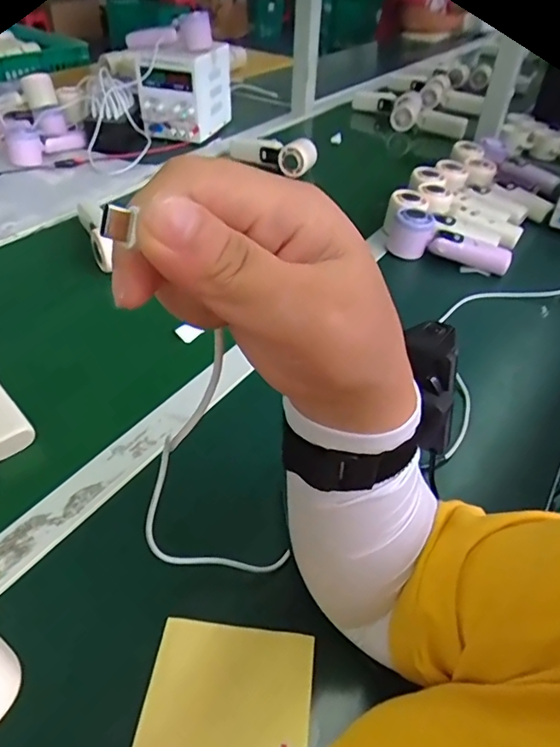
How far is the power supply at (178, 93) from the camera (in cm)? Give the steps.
Opposite edges: (184, 50), (184, 142)
Actual size ≈ 19.5 cm
Apparent size = 142 - 50 = 92 px
Focal length ≈ 510 px
Depth = focal length * actual size / apparent size = 510 * 19.5 / 92 = 108.1 cm
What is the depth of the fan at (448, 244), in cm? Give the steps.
Opposite edges: (391, 227), (508, 268)
Actual size ≈ 18.1 cm
Apparent size = sqrt((508 - 391)^2 + (268 - 227)^2) = 124 px
Depth = focal length * actual size / apparent size = 510 * 18.1 / 124 = 74.4 cm
